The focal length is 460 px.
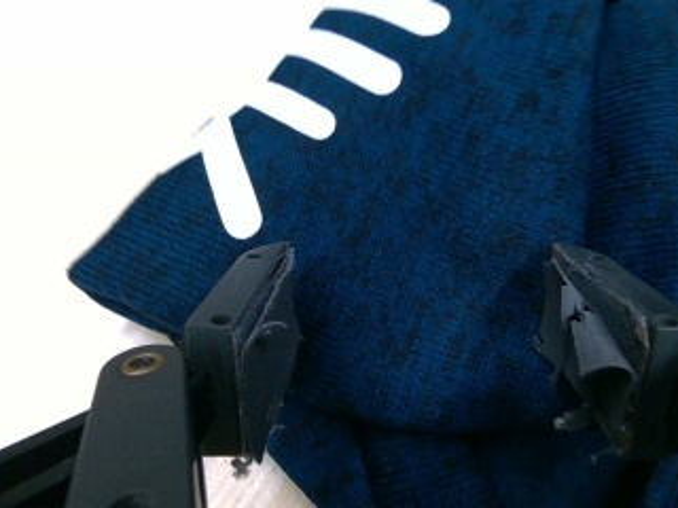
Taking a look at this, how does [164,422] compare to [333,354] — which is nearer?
[164,422]

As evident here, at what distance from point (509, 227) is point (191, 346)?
0.082 meters

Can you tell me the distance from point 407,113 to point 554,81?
0.048 metres

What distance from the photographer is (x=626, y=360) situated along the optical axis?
67 mm

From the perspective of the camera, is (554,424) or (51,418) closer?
(554,424)

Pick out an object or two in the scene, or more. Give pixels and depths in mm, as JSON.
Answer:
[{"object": "knit", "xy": [439, 200], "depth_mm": 129}]

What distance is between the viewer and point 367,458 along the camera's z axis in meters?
0.101

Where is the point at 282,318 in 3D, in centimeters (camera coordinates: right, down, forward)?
(-1.0, 1.2, 8.8)

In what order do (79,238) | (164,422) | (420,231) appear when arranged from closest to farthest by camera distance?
(164,422), (420,231), (79,238)

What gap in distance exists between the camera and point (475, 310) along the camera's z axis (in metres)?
0.106

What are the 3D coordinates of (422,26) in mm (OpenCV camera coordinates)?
(27, -74, 147)

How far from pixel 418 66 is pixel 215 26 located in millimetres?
103

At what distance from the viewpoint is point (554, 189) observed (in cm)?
12.3

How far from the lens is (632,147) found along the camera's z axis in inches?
4.96

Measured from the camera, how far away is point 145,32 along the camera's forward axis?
19.8 cm

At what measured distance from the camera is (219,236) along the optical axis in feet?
0.355

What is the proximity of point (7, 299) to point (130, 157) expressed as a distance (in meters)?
0.059

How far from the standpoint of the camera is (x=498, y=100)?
13.7 centimetres
